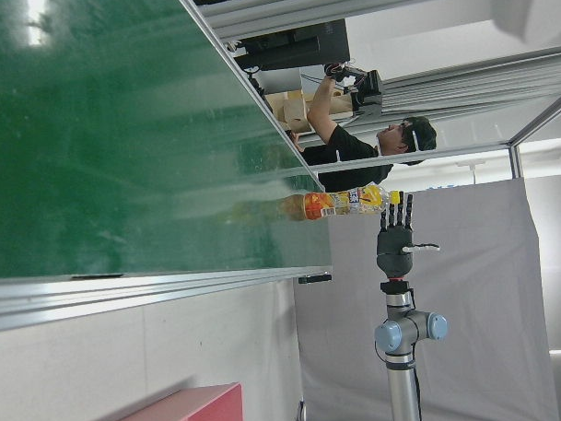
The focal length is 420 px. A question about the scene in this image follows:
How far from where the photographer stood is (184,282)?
0.335 metres

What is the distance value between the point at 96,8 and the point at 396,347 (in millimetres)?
1169

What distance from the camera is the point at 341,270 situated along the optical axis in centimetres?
177.7

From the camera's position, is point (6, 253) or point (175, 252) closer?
point (6, 253)

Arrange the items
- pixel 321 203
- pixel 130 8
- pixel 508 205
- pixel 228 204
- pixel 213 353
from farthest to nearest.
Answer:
pixel 508 205
pixel 321 203
pixel 213 353
pixel 228 204
pixel 130 8

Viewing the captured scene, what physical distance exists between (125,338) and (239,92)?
0.384m

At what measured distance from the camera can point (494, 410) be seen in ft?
5.254

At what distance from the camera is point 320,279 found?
1.510m

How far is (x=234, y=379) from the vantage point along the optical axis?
1.011 meters

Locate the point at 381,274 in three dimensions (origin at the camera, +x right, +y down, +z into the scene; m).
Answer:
(0.413, 0.263, 1.736)

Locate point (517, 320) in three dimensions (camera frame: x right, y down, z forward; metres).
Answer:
(0.899, 0.417, 1.617)

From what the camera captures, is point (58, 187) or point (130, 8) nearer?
point (58, 187)

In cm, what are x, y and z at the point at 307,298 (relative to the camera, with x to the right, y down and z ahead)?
(11.3, 37.5, 180.1)

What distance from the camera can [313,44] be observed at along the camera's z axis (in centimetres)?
125.7

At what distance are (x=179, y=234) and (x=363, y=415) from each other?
1.632 meters

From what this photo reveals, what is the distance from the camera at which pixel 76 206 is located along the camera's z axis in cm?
21.5

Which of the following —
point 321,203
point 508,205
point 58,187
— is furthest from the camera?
point 508,205

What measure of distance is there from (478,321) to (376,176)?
740 mm

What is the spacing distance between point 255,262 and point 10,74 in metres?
0.395

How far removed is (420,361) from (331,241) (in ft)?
1.919

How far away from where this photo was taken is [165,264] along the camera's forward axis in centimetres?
30.5

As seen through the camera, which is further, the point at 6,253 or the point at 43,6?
the point at 43,6

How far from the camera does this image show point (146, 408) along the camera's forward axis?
0.631 m
